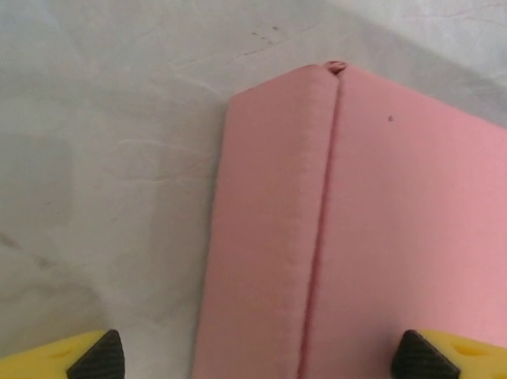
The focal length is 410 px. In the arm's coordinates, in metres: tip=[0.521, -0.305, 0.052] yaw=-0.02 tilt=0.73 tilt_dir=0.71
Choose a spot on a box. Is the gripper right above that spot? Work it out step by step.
Box: at (429, 260)
Going straight down, the gripper lands at: (261, 352)
Error right in the picture: about 0.037 m
Error up in the picture: about 0.020 m
Picture right, in the arm's axes = (cos(yaw), sin(yaw)) = (cos(-0.02), sin(-0.02)) = (1.000, -0.020)
Picture up, in the arm's axes = (-sin(yaw), cos(yaw)) = (0.020, 1.000)
Move = error right * picture right + error up * picture up = 0.037 * (1.000, -0.020) + 0.020 * (0.020, 1.000) = (0.037, 0.019) m
Goal = tip + move = (0.521, -0.305) + (0.037, 0.019) = (0.558, -0.286) m
Distance to move = sqrt(0.037^2 + 0.019^2) = 0.042 m
Lined up (within 0.02 m)? 0.042 >= 0.02, so no
